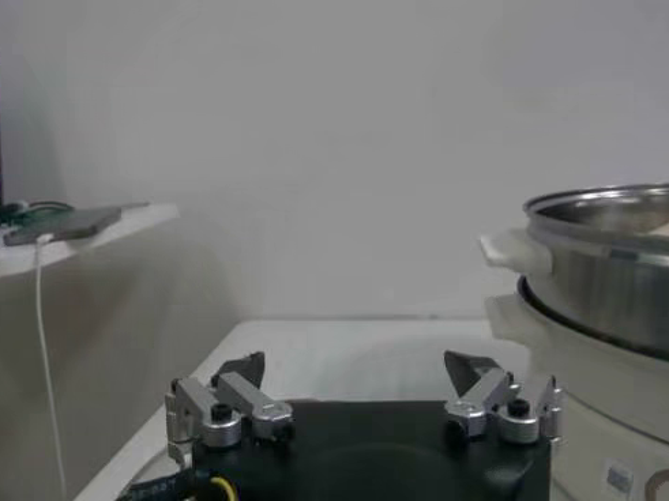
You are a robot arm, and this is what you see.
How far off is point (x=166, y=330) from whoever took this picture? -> Approximately 80.6 centimeters.
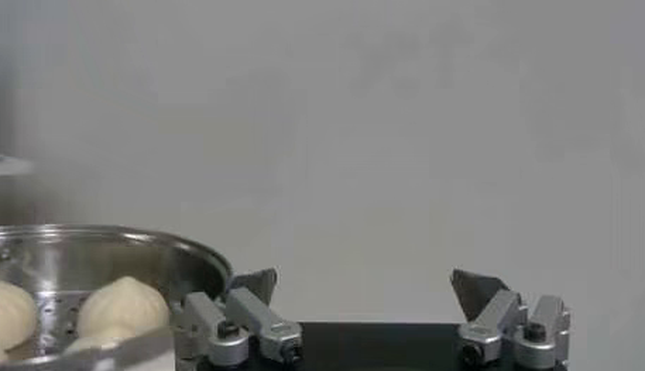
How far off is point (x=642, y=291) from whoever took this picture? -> Approximately 41.5 centimeters.
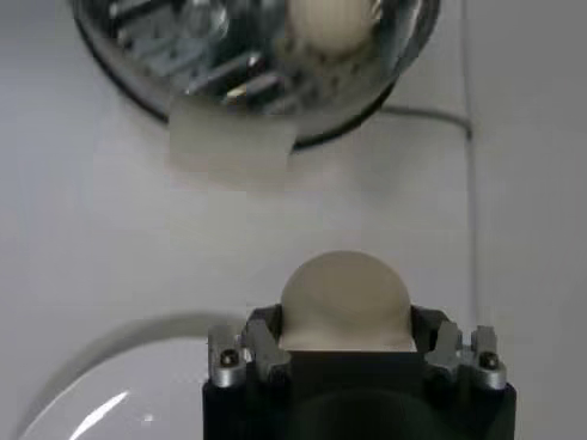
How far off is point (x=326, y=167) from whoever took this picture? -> Approximately 51.7 centimeters.
